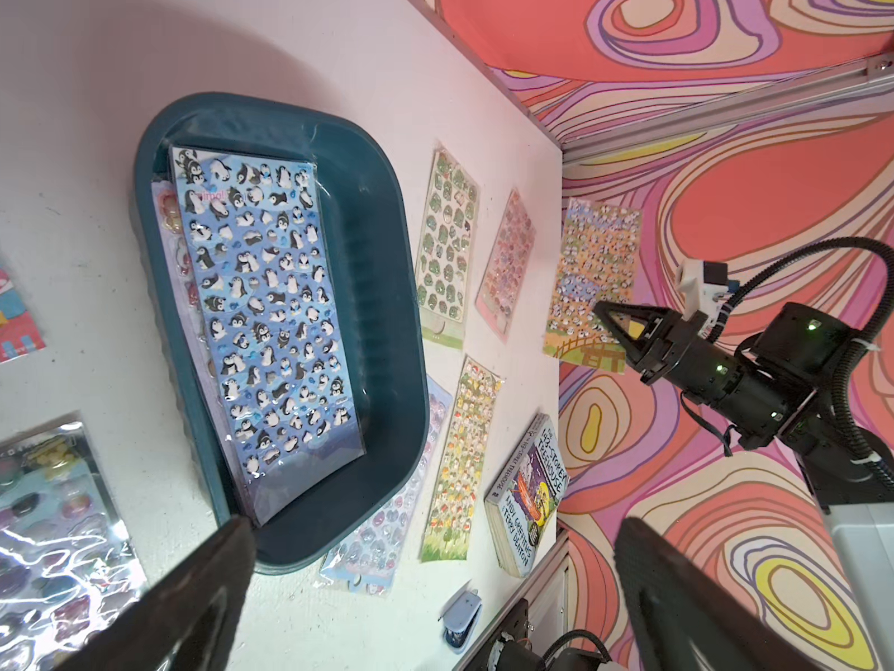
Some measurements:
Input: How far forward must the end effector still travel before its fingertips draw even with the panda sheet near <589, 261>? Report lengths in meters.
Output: 0.387
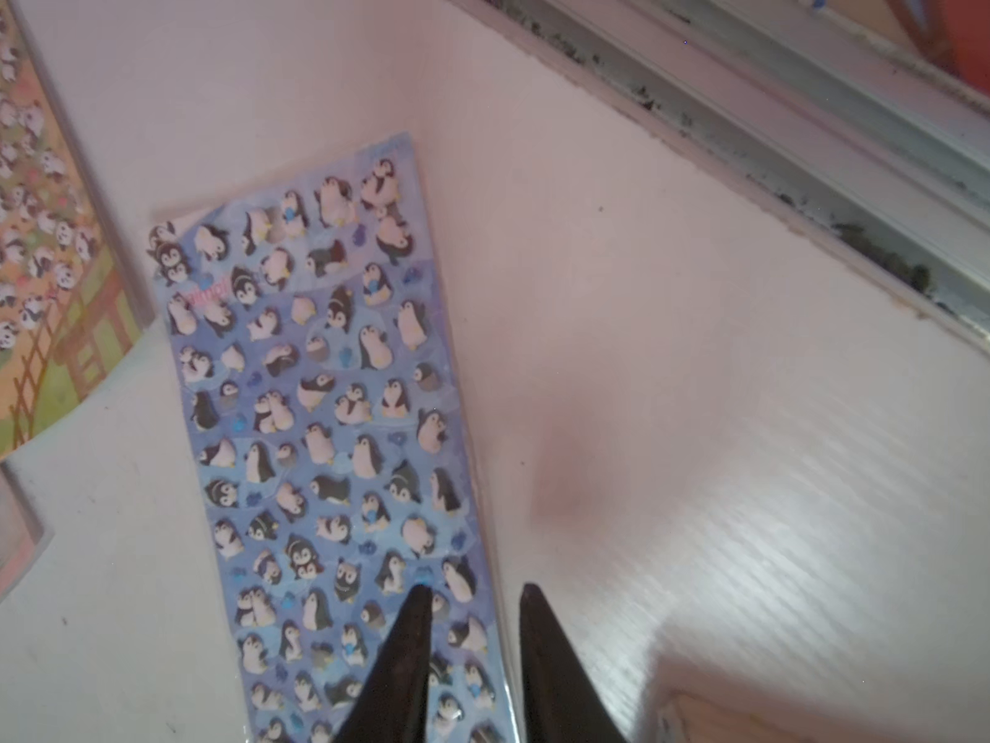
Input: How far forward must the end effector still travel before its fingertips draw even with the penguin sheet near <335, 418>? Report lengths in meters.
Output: 0.045
